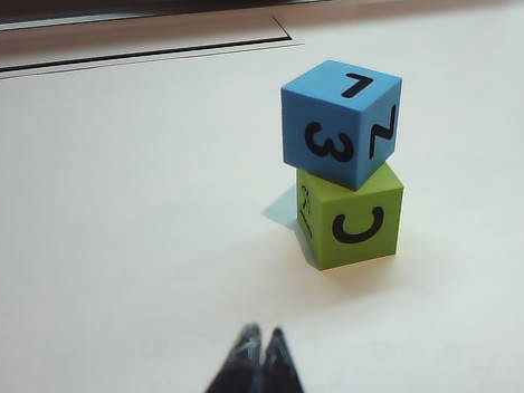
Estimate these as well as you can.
[request] distance from fingertips to the blue cube?
(A) 7 inches
(B) 4 inches
[reply] A
